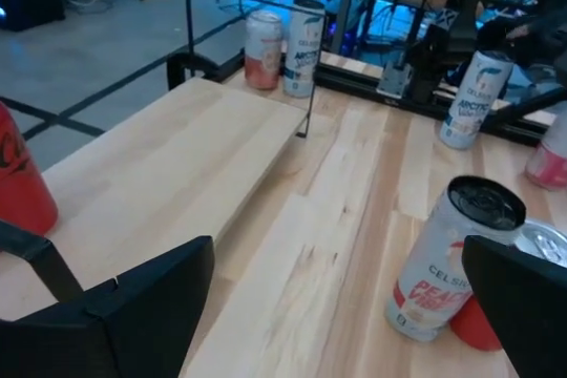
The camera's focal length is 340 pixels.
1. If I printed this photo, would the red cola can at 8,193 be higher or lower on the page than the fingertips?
higher
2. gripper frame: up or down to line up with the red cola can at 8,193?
down
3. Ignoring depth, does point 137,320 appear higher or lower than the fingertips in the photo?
lower
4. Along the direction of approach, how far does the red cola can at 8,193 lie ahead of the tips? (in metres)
0.133 m
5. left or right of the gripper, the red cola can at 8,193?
left
